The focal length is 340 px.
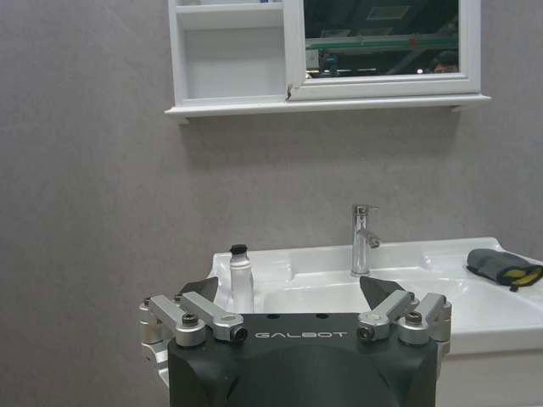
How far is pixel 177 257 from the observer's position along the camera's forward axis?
3.068ft

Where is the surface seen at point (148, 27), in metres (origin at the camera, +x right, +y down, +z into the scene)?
(-0.337, -0.485, 0.883)

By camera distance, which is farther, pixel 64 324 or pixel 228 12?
pixel 64 324

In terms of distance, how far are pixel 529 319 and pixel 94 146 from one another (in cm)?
107.1

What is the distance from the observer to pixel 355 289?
2.717ft

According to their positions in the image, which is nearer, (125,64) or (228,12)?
(228,12)

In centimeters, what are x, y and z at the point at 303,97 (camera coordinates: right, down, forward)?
(7.0, -26.6, 79.7)

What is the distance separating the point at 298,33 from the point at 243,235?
0.535 meters

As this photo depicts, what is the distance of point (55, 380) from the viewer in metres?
0.955

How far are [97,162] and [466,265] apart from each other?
1042mm

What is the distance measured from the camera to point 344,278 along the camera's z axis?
2.855 ft

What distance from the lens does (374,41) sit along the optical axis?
823 mm

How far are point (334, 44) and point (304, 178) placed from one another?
347mm

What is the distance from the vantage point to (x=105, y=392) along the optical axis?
965 mm

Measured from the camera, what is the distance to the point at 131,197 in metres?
0.917

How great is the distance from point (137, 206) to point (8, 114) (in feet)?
1.393

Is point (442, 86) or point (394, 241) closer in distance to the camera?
point (442, 86)

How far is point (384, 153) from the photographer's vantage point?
0.927 metres

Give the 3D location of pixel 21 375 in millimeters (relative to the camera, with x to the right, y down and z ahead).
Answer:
(-732, 486, 949)

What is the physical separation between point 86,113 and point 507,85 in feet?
3.838

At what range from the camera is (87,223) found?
91.9cm
